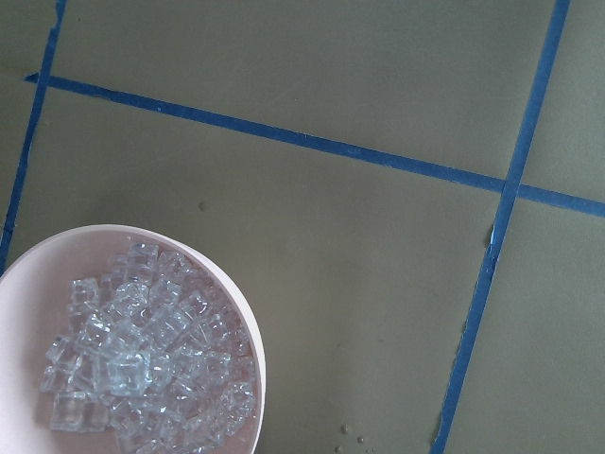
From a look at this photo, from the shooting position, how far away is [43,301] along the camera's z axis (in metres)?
0.33

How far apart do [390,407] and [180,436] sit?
0.16m

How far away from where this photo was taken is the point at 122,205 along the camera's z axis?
37.7 cm

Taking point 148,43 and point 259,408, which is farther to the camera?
point 148,43

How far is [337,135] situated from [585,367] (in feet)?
0.84

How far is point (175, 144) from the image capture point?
0.37 metres

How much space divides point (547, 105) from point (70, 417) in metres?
0.43

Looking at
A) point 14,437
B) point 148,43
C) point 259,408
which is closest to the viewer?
point 259,408

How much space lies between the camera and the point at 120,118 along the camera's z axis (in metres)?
0.38

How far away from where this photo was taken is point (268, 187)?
358 millimetres

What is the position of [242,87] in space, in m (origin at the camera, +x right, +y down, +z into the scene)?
(-0.050, -0.114, 0.360)

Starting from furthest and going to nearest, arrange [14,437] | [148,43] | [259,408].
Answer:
[148,43] → [14,437] → [259,408]

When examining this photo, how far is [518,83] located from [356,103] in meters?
0.12

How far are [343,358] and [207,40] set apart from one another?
0.934ft

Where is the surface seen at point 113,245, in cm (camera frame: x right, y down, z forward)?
(-13.7, 1.4, 31.5)

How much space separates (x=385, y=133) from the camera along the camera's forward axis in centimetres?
34.4

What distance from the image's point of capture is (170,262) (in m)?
0.33

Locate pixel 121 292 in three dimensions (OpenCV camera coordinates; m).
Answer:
(-0.139, 0.051, 0.333)

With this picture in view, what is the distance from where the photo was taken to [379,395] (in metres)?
0.35

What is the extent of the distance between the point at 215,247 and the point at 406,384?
0.19 metres

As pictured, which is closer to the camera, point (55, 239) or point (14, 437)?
point (55, 239)

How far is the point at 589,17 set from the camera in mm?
322

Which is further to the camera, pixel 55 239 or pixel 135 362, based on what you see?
pixel 135 362
